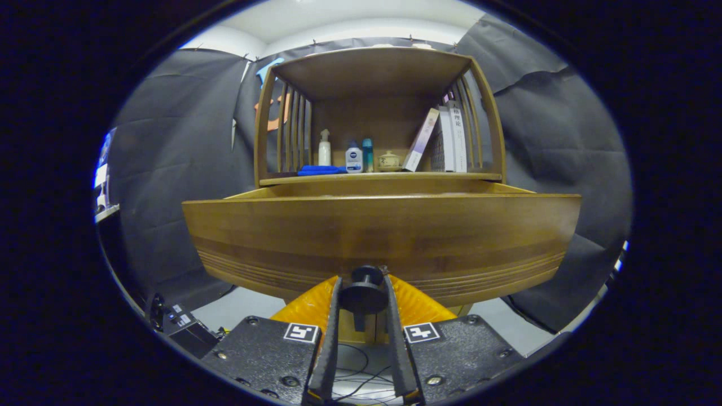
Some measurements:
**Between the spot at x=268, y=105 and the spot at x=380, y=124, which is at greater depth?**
The spot at x=380, y=124.

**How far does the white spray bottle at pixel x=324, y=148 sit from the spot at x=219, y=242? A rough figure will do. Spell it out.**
Twenty-two inches.

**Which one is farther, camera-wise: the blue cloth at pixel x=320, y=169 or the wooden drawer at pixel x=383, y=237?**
The blue cloth.

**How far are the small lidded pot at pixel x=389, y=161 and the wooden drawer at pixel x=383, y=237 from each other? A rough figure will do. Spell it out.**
Twenty inches.

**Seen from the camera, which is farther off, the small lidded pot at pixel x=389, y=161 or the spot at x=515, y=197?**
The small lidded pot at pixel x=389, y=161.

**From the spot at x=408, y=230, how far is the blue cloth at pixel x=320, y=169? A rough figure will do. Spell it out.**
Nineteen inches.

